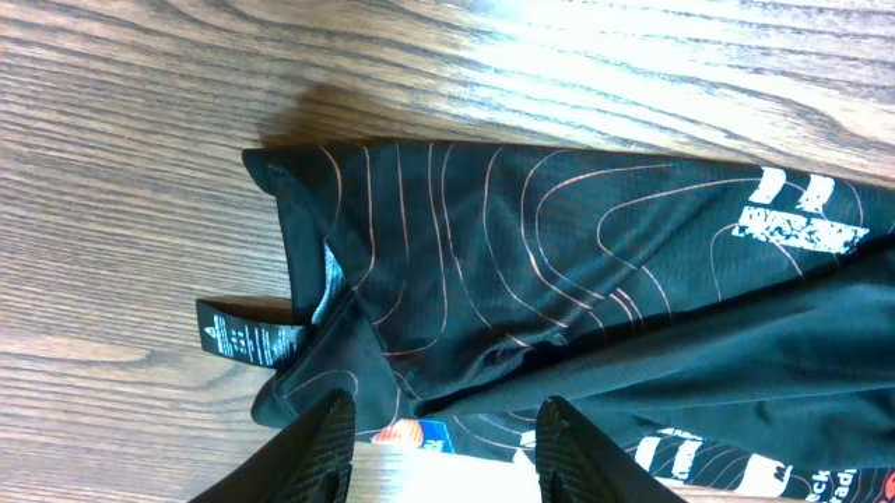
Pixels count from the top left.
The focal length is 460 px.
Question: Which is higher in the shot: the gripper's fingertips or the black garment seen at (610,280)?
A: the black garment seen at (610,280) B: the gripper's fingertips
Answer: A

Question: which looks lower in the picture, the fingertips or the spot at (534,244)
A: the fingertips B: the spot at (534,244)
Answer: A

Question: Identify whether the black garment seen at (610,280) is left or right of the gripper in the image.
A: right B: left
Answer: A

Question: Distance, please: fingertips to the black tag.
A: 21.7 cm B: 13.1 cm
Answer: B

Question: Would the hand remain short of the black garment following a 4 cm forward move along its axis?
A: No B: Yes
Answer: B

